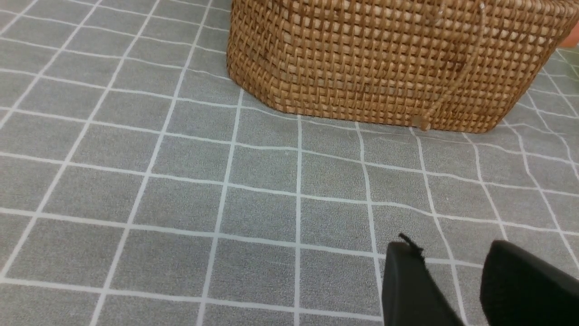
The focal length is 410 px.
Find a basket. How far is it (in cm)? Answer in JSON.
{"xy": [427, 64], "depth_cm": 30.6}
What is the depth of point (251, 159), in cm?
28.9
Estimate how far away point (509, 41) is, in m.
0.30
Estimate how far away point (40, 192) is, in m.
0.24
